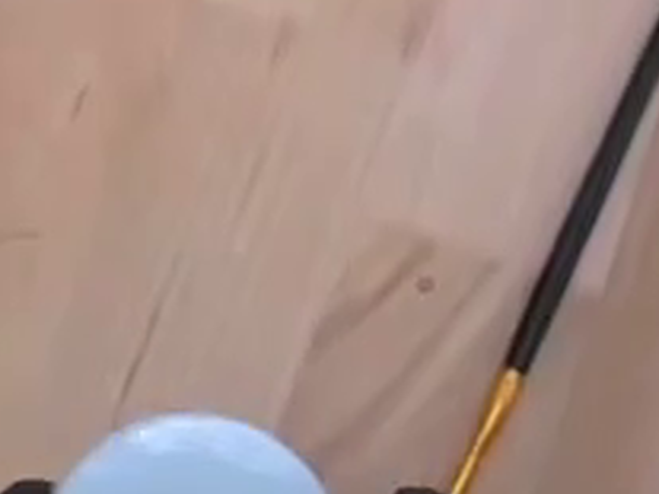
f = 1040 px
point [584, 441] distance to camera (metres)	0.192
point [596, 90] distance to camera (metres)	0.215
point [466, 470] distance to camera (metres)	0.188
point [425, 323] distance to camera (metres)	0.198
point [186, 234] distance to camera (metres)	0.201
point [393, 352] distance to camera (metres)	0.196
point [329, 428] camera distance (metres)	0.190
